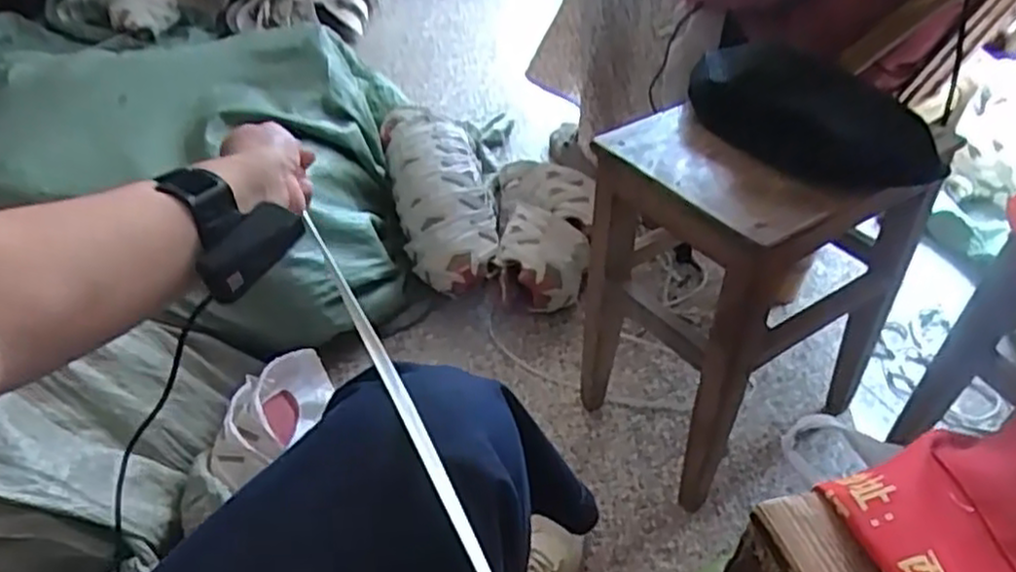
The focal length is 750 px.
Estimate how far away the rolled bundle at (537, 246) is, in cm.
126.8
